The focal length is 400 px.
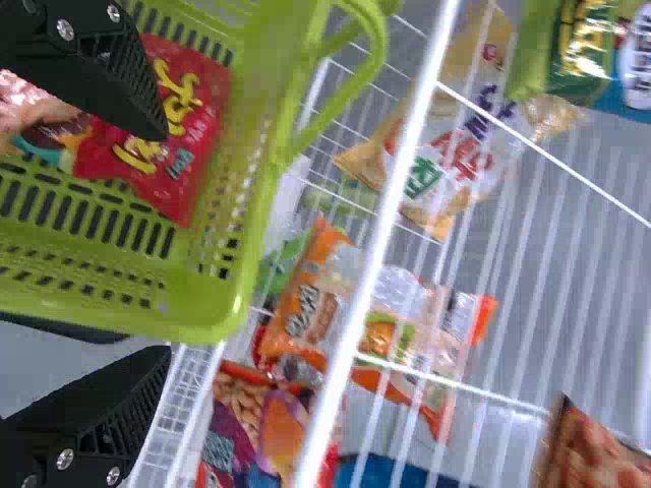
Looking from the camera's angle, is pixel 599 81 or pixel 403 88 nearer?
pixel 599 81

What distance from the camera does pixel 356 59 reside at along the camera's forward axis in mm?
549

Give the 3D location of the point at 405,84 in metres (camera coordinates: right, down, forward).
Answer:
(0.102, -0.213, 0.540)

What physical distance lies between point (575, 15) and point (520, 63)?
3.5cm

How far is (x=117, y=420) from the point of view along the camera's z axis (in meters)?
0.12

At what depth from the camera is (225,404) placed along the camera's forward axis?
396 mm

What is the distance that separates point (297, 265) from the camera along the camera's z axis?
474 millimetres

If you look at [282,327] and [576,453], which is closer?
[576,453]

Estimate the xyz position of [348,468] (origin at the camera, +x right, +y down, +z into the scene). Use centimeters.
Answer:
(1.9, 23.4, 41.0)

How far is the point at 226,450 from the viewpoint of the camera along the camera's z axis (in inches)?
14.96

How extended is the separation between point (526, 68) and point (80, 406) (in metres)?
0.28

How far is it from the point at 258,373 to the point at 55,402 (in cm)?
30.7

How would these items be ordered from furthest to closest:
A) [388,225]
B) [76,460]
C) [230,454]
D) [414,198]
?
[414,198] → [230,454] → [388,225] → [76,460]

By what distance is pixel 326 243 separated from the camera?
47.3 centimetres

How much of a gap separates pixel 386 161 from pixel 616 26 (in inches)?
11.03

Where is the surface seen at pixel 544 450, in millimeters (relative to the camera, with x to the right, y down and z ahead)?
(137, 135, 254)

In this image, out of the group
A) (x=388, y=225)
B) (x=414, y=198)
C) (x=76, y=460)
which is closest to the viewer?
(x=76, y=460)

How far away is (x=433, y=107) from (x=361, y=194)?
150 mm

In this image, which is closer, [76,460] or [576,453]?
[76,460]

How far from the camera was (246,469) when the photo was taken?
14.43 inches

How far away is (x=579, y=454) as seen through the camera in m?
0.23

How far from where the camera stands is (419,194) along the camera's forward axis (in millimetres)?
502

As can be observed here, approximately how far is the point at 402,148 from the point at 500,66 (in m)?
0.28
